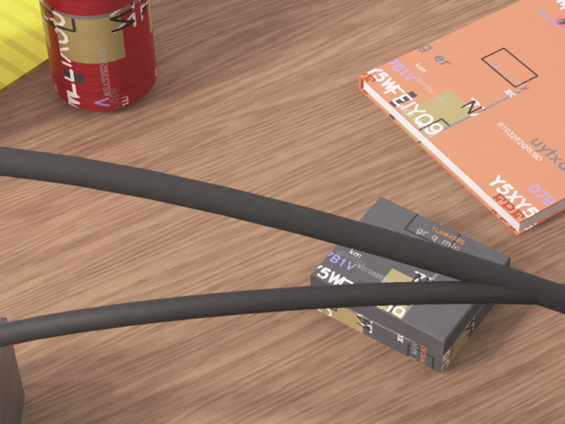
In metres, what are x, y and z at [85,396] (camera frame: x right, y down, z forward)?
(-0.104, 0.098, 0.797)

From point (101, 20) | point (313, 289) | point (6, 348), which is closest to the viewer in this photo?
point (313, 289)

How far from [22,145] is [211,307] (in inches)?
13.60

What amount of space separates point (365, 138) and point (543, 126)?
109 mm

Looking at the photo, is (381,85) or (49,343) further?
(381,85)

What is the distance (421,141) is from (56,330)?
1.169 ft

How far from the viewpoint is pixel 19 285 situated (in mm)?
852

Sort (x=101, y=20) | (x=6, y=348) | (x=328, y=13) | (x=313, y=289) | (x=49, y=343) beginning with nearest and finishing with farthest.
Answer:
(x=313, y=289)
(x=6, y=348)
(x=49, y=343)
(x=101, y=20)
(x=328, y=13)

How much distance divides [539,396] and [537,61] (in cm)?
25.8

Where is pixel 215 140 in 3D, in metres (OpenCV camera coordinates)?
(-0.041, -0.044, 0.931)

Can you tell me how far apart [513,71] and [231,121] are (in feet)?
0.60

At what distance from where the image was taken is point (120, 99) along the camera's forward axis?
0.94 meters

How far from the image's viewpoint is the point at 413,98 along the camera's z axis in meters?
0.94

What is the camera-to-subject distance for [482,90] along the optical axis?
3.088ft

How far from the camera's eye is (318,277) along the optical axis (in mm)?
815

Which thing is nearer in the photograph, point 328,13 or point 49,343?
point 49,343

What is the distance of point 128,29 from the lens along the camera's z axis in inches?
35.71

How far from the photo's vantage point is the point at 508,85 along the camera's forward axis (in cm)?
94.4

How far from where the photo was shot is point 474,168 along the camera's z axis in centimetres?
89.3

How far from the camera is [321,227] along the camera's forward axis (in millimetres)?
623

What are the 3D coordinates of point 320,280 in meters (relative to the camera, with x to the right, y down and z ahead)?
(0.020, 0.037, 0.815)

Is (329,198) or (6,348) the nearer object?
(6,348)

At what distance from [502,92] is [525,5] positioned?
9.0 cm
